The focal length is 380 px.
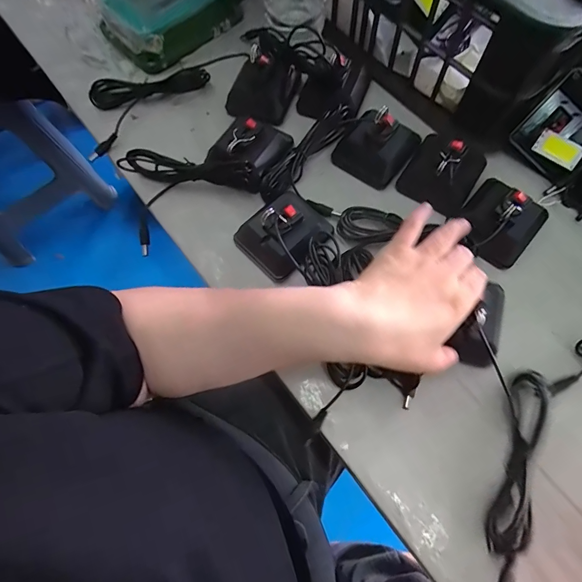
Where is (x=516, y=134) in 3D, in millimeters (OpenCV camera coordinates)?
(229, -159, 381)

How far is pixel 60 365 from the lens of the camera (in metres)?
0.21

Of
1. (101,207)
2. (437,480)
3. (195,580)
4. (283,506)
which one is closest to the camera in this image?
(195,580)

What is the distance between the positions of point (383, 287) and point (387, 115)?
20.1cm

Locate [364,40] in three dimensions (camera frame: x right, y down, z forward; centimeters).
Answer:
(8.6, -29.4, 44.0)

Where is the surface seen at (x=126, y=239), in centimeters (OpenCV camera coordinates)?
(-55.4, -17.4, 126.1)

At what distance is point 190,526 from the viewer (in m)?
0.19

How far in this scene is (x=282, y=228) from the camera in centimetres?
33.8

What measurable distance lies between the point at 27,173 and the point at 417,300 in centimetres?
130.9

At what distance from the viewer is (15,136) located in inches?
38.99

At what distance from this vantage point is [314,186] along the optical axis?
0.40 m

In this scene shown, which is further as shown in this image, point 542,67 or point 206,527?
point 542,67

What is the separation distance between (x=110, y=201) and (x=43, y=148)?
0.834ft

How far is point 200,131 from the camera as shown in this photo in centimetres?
44.1

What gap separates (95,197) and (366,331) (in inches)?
49.65

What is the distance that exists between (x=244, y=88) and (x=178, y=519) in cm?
41.9

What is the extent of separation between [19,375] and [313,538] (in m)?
0.30

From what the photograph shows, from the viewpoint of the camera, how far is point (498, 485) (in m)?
0.29

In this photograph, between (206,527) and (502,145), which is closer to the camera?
(206,527)

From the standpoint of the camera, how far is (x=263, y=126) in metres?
0.39

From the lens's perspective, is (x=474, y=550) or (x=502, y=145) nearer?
(x=474, y=550)

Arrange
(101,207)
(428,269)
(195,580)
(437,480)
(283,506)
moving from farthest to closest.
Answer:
(101,207) > (283,506) > (437,480) > (428,269) > (195,580)

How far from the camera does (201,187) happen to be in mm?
393
